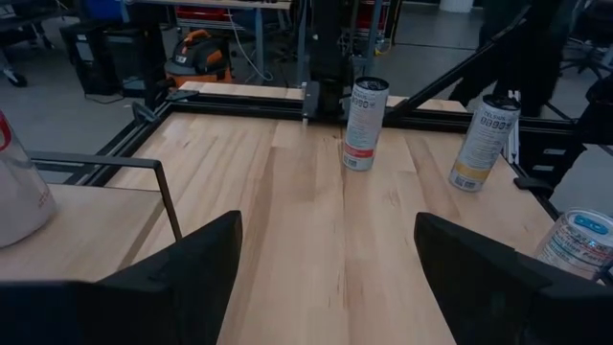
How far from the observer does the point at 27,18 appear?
298.4 centimetres

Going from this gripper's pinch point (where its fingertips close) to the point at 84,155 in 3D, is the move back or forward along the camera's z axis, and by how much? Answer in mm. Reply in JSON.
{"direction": "forward", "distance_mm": 141}

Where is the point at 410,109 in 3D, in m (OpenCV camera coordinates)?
(0.228, -0.147, 0.692)

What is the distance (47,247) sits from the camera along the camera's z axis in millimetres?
220

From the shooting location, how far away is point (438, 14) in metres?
5.340

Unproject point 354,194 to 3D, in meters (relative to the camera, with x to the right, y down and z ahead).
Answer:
(0.077, 0.031, 0.515)

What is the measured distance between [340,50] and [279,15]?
2.961 m

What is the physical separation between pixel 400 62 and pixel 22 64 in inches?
163.12

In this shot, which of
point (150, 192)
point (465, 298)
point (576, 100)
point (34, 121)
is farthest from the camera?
point (576, 100)

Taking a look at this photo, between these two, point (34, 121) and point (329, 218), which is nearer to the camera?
point (329, 218)

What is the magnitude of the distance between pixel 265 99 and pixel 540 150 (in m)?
0.652

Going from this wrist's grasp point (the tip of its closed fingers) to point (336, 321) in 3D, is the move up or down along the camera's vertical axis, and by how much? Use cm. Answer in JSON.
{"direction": "down", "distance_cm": 14.2}

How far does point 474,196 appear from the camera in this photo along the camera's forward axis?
52.6 centimetres

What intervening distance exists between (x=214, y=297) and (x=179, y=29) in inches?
172.14

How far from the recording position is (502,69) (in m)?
0.623

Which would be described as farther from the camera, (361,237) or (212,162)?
(212,162)

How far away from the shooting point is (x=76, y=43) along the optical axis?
260.8 cm

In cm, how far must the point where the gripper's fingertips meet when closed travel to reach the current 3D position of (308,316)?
27.2

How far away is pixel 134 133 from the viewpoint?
60.1cm

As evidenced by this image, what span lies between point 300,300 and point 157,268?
321 millimetres

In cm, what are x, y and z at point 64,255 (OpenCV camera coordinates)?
(-17.2, 5.6, 21.6)

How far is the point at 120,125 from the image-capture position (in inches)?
93.34

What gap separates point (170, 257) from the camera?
0.070 m

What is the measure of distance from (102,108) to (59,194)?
111.09 inches

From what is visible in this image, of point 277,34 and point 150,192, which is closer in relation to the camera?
point 150,192

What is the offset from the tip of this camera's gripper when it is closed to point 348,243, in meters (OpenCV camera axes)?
(0.045, 0.075, 0.320)

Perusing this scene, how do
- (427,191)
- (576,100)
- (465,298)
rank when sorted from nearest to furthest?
1. (465,298)
2. (427,191)
3. (576,100)
